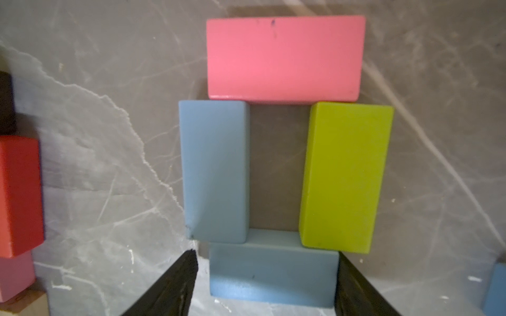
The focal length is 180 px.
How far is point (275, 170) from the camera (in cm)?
9.2
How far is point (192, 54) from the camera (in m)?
0.085
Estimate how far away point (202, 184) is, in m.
0.081
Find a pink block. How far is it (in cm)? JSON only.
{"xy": [284, 58], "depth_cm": 6.9}
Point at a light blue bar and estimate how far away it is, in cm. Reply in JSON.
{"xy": [273, 273], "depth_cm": 8.6}
